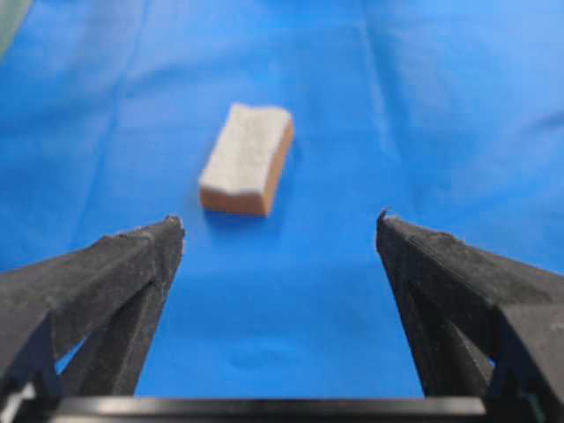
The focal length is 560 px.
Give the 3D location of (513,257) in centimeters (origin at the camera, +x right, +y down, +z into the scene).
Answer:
(17.8, 3.7, 41.3)

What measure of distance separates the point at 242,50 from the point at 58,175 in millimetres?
253

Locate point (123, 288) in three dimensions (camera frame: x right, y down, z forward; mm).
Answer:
(-32, 17, 121)

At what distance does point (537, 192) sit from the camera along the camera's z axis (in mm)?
453

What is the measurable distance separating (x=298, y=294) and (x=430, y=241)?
0.29 m

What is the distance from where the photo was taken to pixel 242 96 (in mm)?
581

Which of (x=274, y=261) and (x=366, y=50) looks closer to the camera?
(x=274, y=261)

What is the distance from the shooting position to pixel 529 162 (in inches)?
18.79

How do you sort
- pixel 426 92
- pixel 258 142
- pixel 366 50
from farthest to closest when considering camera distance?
1. pixel 366 50
2. pixel 426 92
3. pixel 258 142

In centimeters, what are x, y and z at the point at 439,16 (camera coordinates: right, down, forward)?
(19.5, -22.4, 65.5)

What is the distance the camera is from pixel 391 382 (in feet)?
1.19

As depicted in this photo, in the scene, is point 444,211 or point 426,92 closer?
point 444,211

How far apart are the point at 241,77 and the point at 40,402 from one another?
0.54 metres

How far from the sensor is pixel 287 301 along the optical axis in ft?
1.35

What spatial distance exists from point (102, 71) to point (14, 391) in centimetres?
59.7

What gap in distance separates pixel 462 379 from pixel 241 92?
494mm

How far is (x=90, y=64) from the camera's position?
25.45 inches

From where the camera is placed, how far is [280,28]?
0.67 metres

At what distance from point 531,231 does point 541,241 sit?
0.01 m

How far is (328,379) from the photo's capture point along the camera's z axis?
1.221 ft

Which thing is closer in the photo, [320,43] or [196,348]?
[196,348]

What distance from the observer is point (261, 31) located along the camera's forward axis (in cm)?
66.5

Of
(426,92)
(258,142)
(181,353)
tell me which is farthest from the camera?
(426,92)
